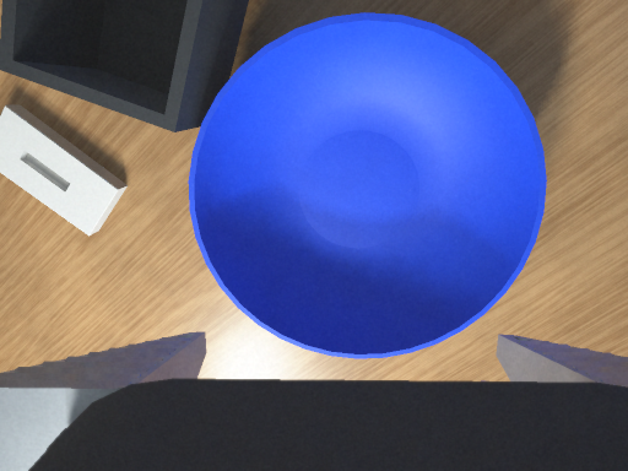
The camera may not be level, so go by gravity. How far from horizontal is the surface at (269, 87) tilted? Approximately 52 degrees
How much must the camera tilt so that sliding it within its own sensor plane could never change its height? Approximately 20 degrees
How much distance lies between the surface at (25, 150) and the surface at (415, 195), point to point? Approximately 24.1 centimetres
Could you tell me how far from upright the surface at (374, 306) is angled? Approximately 46 degrees
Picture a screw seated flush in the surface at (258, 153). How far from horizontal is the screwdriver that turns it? Approximately 52 degrees
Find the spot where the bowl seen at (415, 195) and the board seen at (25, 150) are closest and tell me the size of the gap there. Approximately 6.7 centimetres
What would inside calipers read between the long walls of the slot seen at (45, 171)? Approximately 0.7 centimetres
